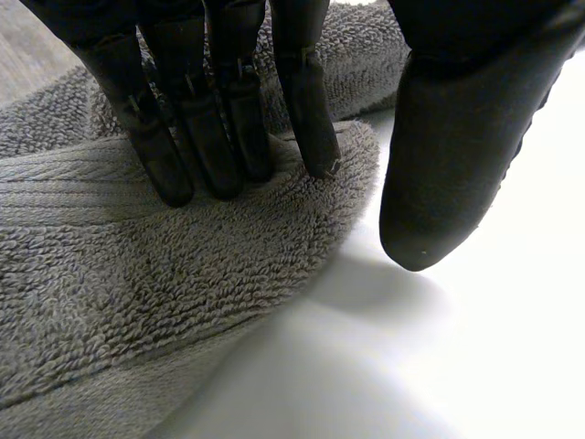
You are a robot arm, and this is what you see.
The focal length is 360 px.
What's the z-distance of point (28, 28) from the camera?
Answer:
51.7 cm
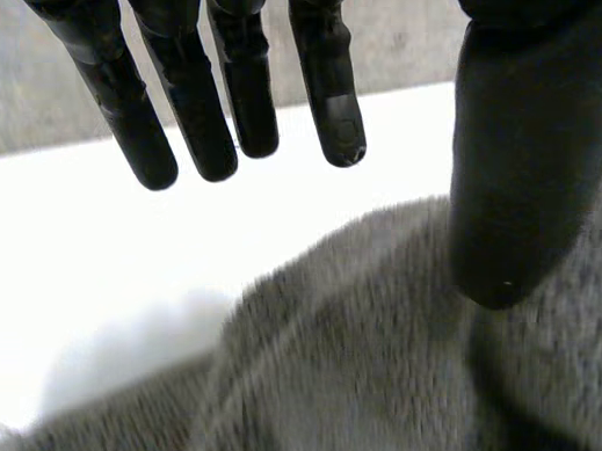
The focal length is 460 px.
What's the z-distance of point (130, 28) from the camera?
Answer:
53.5 cm
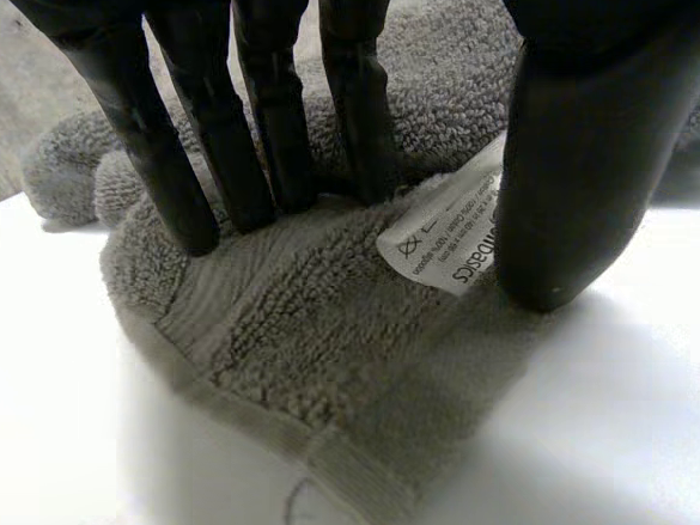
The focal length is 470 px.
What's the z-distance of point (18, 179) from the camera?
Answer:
51.1 cm
